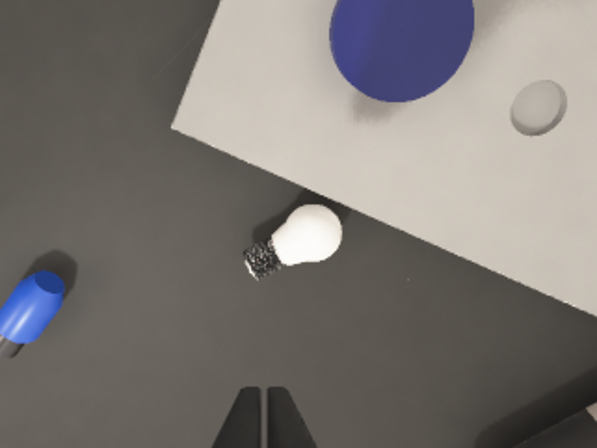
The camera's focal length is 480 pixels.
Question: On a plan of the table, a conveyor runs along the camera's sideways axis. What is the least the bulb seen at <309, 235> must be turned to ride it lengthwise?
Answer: About 29 degrees.

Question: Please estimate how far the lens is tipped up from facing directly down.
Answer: About 24 degrees.

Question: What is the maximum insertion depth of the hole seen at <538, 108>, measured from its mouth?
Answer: About 0.4 cm.

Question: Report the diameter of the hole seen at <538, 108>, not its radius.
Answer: About 1.7 cm.

